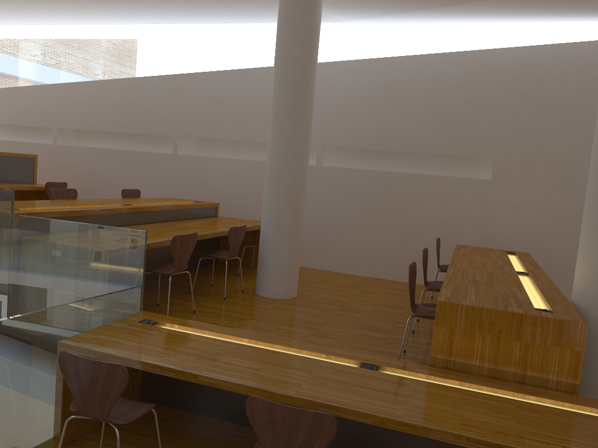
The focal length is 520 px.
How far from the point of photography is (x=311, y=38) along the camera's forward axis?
4.94 meters

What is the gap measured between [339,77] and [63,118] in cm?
446

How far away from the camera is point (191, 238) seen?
419 cm

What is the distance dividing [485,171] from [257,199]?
118 inches

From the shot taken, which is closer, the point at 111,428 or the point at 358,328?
the point at 111,428

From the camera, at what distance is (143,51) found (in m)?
7.75

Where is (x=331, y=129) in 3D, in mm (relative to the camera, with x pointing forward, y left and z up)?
(6774, -424, 1234)

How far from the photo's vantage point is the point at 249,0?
20.7 ft

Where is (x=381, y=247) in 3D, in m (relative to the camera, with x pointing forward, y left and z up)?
(6.66, -1.06, -0.30)

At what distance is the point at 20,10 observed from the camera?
24.9ft

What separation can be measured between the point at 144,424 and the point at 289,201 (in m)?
2.51

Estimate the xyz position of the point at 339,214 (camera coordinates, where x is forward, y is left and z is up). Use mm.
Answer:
(6810, -534, 127)

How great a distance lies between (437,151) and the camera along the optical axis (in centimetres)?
636

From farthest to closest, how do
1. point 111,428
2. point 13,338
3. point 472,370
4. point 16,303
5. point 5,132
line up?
point 5,132 > point 16,303 > point 111,428 > point 472,370 > point 13,338

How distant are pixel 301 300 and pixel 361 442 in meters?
2.22

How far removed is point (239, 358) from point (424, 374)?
0.99 metres

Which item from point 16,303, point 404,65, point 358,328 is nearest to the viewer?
point 16,303

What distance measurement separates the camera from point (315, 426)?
80.1 inches

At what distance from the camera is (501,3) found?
5.43 metres

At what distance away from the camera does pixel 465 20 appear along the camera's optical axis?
6.17 metres

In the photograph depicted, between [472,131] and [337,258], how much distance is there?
2306mm

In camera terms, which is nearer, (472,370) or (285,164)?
(472,370)

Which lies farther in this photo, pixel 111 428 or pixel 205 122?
pixel 205 122
